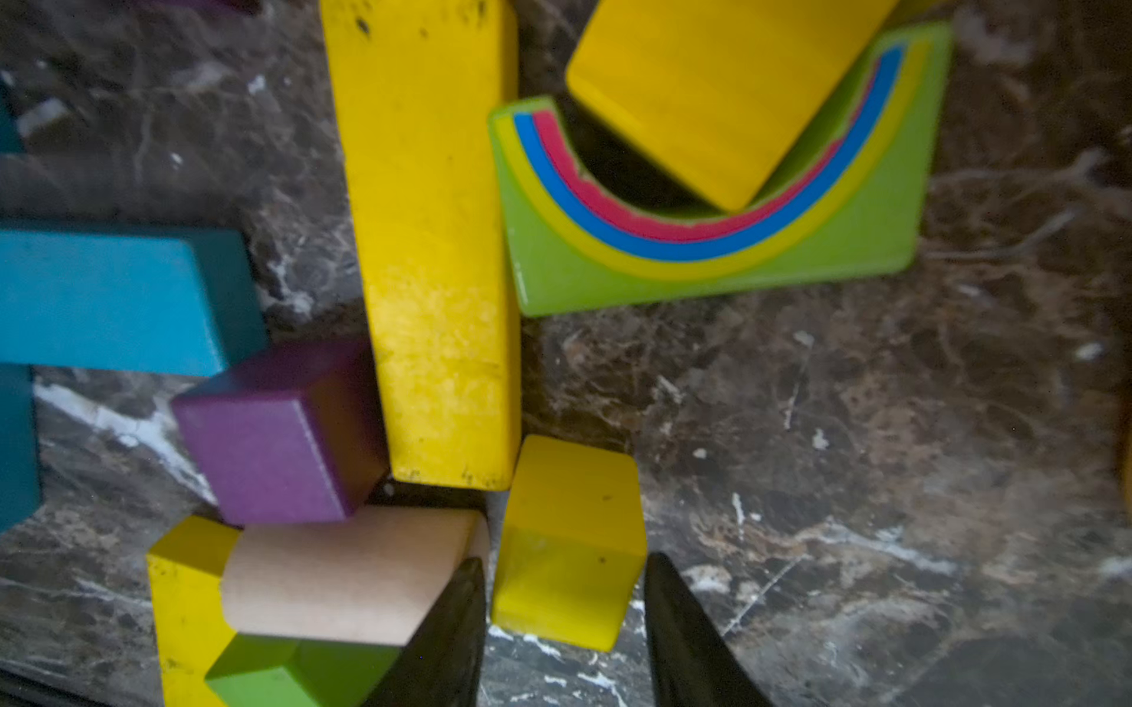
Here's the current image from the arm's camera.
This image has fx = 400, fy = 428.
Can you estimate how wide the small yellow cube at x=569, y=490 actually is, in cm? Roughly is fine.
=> 3 centimetres
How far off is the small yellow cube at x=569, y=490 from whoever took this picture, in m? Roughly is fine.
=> 0.09 metres
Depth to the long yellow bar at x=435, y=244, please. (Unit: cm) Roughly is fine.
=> 7 centimetres
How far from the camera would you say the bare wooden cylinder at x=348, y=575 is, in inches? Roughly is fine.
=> 4 inches
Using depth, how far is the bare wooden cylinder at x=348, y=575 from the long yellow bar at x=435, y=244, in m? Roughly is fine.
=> 0.08 metres
